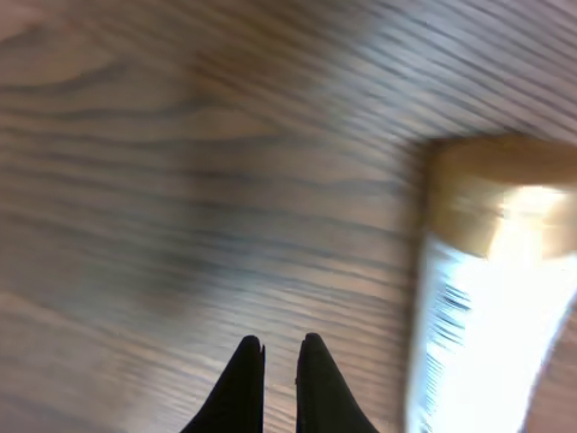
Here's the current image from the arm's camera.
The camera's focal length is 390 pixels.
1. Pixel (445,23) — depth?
~13.2 centimeters
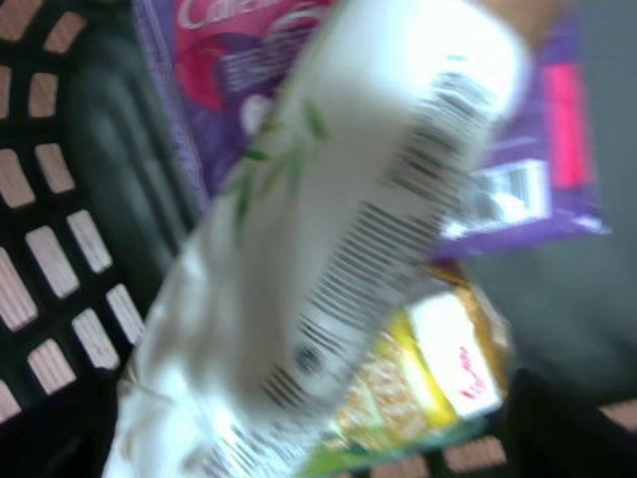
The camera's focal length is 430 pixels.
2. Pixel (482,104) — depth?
~9.0 centimeters
